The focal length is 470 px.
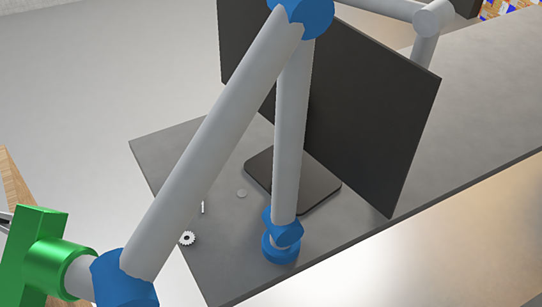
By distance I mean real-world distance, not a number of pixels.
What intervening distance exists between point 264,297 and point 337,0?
133.1 centimetres

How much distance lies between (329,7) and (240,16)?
0.48 m

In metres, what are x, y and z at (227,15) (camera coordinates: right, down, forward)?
(-0.099, -0.317, 1.080)

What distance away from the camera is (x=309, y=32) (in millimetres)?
615

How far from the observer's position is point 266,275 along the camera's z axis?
1.01m

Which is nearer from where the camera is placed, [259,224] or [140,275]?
[140,275]

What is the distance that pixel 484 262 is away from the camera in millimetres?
2067

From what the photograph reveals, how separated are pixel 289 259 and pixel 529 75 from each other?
106.5 centimetres

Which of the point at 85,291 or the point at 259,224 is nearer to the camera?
the point at 85,291

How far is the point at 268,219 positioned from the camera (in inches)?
38.32

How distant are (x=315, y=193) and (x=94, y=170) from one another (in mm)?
1574

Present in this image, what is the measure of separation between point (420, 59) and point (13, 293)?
773 mm

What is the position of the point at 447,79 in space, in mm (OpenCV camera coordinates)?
(563, -236, 1502)

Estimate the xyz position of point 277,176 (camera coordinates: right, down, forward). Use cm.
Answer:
(1.2, 4.1, 84.6)

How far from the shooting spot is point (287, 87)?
69.5 centimetres

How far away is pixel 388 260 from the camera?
2.06 metres

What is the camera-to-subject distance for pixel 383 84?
798 millimetres

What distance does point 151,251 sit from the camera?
0.54 m

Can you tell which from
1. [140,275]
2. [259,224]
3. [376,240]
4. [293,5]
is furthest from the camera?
[376,240]

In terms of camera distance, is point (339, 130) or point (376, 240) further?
point (376, 240)

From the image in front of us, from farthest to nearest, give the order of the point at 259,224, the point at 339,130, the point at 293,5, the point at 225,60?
the point at 225,60 > the point at 259,224 > the point at 339,130 > the point at 293,5

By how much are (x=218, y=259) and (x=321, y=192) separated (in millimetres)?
304

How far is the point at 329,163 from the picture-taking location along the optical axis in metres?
1.04
